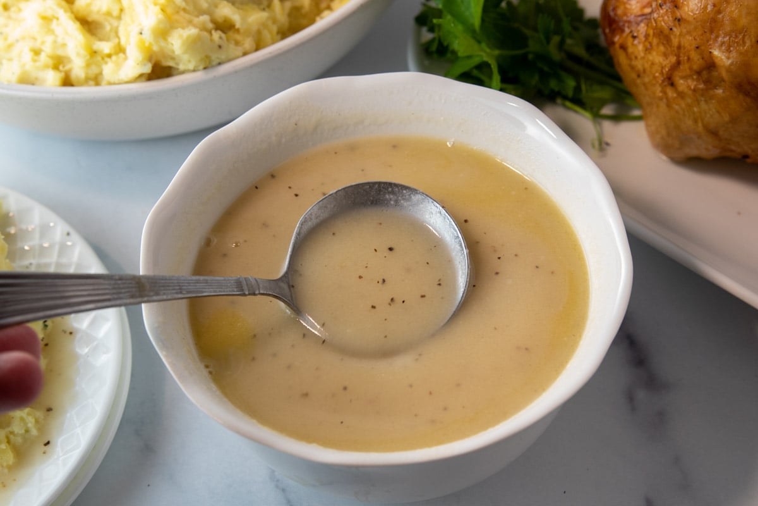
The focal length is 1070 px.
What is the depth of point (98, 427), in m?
0.333
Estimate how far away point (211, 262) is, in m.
0.340
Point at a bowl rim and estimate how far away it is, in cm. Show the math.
Position in the image: (511, 421)
Endpoints: (155, 205), (618, 326)
Size in pixels = √((618 - 155)² + (326 - 205)²) = 479 px
Real size ≈ 13.5 cm
Distance from the camera = focal length · real size / size in pixels = 1070 · 13.5 / 479 = 30.2 cm
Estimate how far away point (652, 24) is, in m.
0.393
